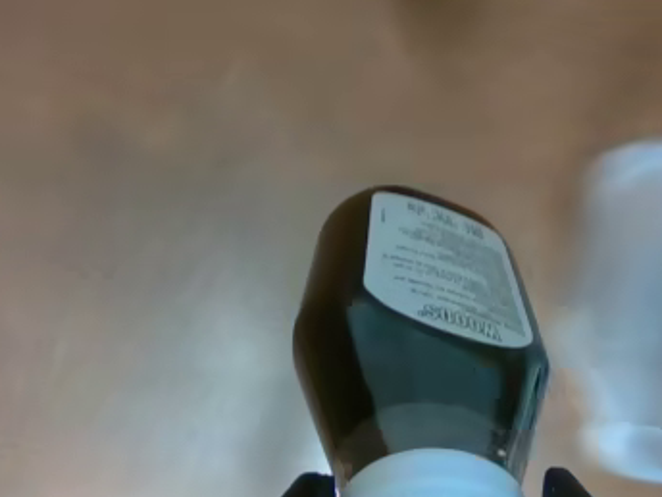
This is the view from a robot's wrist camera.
camera depth of the spot at <639, 26> (centimeters) ... 29
the dark bottle at <424, 330>–the spot at <283, 6> distance (centimeters) ... 23
real distance the spot at <118, 401> to the spot at <639, 26> (centimeters) ... 32
depth to the dark bottle at <424, 330> (centimeters) ... 10
the spot at <118, 401> distance from lens (centimeters) ... 33
camera-to-spot at <611, 133> distance (centimeters) ... 30
straight-line distance the spot at <179, 178> to the spot at <611, 133> (centimeters) ... 21
